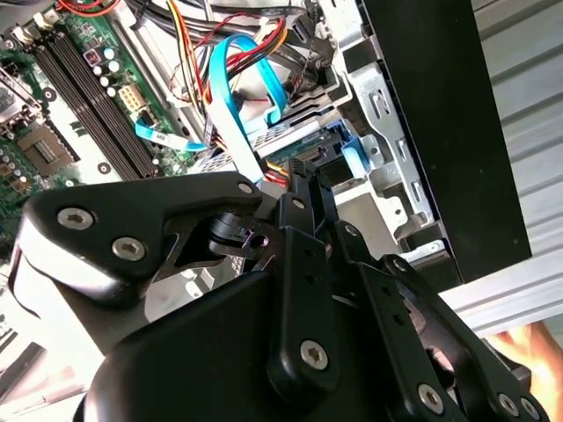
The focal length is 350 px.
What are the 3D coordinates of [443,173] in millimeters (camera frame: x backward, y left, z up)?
(-152, -72, 16)

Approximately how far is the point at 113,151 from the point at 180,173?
61 mm

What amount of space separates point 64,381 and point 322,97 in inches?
10.70

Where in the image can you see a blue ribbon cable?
(230, 98)

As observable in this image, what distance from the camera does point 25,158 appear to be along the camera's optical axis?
12.54 inches

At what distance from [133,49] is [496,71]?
30.7 cm

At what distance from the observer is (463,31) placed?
0.128 m

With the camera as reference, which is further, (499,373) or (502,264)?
(502,264)

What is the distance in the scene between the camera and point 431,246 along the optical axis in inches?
6.93

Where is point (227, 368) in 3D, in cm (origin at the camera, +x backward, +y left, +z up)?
(-6.2, 0.9, -2.8)

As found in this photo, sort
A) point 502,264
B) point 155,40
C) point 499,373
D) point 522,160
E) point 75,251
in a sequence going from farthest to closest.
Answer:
1. point 522,160
2. point 155,40
3. point 502,264
4. point 499,373
5. point 75,251

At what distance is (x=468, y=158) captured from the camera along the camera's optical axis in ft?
0.488

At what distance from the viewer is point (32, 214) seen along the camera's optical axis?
0.217 feet

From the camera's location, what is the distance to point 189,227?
9.6 cm

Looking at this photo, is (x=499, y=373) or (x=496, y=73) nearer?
(x=499, y=373)

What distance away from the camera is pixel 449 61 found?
13.2 centimetres

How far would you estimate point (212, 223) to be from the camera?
107 mm

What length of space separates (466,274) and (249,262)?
4.81 inches
